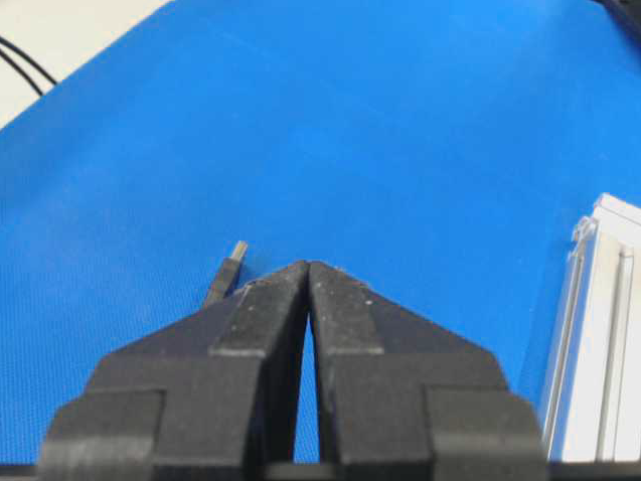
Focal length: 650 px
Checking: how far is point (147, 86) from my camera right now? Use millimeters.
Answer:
301mm.
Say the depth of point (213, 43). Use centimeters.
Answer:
Maybe 32.4cm.
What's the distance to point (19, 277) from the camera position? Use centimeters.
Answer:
Its depth is about 25.1cm.
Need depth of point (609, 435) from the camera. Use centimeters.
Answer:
Roughly 23.9cm.
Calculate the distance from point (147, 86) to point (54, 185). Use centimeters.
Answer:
My estimate is 6.5cm.
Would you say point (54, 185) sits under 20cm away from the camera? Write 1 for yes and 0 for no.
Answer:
0
